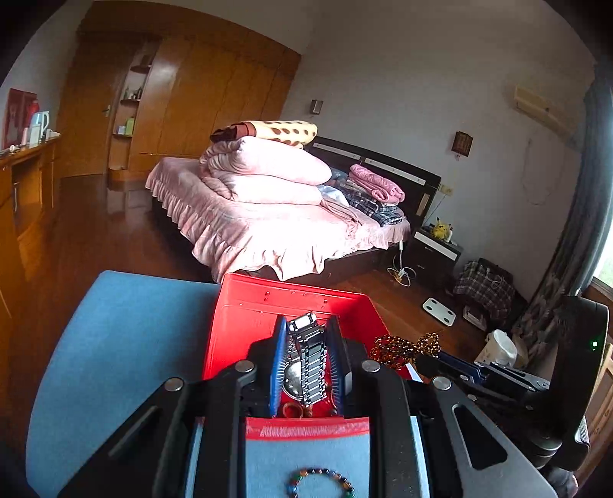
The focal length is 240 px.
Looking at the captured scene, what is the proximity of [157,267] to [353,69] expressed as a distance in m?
3.351

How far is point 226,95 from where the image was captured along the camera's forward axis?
261.3 cm

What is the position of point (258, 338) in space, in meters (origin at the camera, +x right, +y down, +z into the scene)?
(-0.073, 0.118, 0.340)

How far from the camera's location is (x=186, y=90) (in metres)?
2.189

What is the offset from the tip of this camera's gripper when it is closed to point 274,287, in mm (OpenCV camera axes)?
(-51, 7, 243)

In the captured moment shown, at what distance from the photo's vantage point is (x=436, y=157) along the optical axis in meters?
2.070

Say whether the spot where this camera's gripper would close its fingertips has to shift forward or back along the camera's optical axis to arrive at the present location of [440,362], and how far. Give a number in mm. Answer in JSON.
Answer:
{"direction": "forward", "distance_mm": 23}

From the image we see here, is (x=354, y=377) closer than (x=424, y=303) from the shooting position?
Yes

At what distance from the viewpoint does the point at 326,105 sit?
282.7 centimetres

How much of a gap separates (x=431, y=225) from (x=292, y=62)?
338.4cm

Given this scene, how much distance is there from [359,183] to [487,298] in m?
1.582

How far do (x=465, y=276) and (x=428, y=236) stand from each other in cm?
52.6

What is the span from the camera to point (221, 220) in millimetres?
966

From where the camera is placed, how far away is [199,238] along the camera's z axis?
40.49 inches

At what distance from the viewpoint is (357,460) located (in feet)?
0.647

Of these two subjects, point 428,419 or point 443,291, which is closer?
point 428,419

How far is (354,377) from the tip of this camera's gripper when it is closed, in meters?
0.059

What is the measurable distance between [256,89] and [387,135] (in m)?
2.128

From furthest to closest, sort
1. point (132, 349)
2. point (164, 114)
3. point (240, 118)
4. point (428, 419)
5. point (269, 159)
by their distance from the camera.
point (240, 118)
point (164, 114)
point (269, 159)
point (132, 349)
point (428, 419)

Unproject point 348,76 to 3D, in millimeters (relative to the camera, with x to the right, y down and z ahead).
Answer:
(587, -2563, 2498)

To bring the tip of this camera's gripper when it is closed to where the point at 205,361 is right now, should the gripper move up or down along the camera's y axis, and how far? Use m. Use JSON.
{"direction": "down", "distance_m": 0.066}

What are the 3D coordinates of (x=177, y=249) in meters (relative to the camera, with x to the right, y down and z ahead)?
(-0.897, -0.077, 1.470)

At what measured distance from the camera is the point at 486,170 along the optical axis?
173.1cm

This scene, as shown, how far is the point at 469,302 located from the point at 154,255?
261.1cm

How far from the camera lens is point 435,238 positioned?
1.915 meters

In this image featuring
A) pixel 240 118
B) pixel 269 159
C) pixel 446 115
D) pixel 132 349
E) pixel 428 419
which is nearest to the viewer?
pixel 428 419

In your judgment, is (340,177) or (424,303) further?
(340,177)
